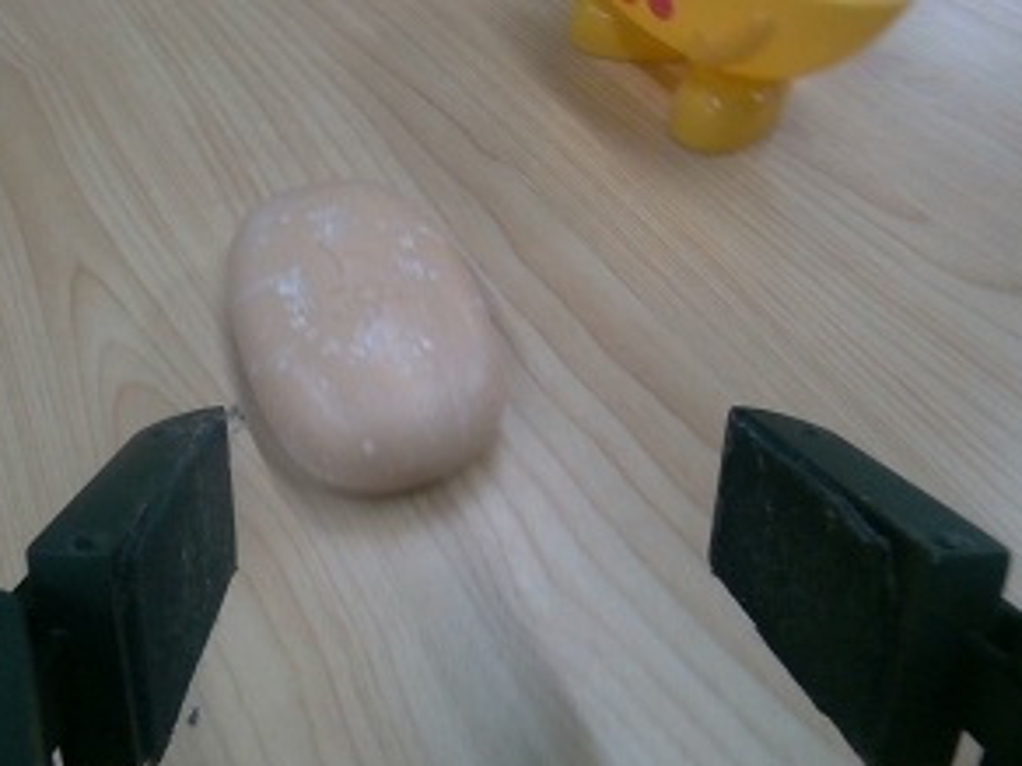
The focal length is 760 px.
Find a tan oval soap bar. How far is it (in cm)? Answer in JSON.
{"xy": [362, 327], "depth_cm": 16.7}
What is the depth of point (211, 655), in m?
0.152
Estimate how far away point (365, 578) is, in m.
0.161
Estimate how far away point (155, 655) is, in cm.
7.4
